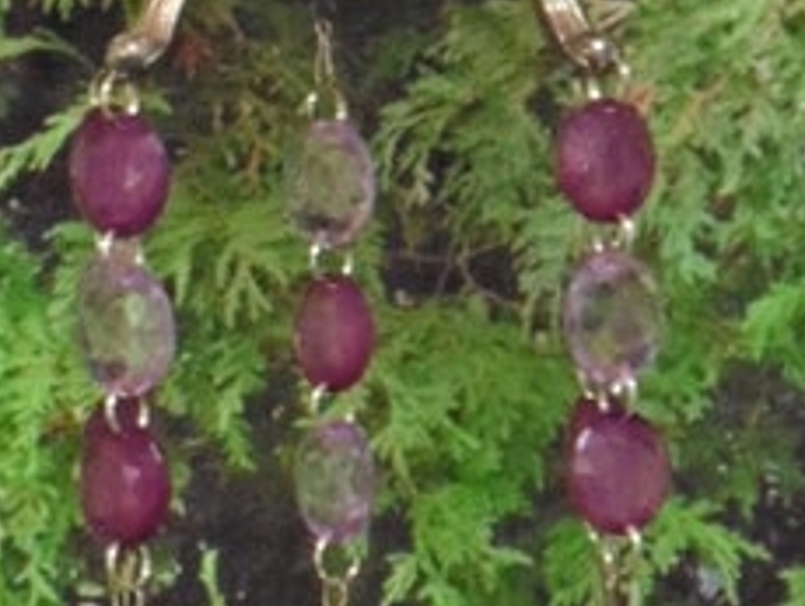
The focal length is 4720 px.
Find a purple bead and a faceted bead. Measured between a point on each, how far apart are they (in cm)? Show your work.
Purple bead: pixel (610, 320), depth ≈ 91.0 cm
Faceted bead: pixel (124, 320), depth ≈ 90.3 cm
Offset in the image plane ≈ 9.3 cm
Depth offset = 91.0 - 90.3 = 0.7 cm
Straight-line distance = √(offset in the image plane² + depth offset²) = √(9.3² + 0.7²) = 9.3 cm
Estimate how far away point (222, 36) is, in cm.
112.3
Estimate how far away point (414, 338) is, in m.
1.115
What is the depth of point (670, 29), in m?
1.112
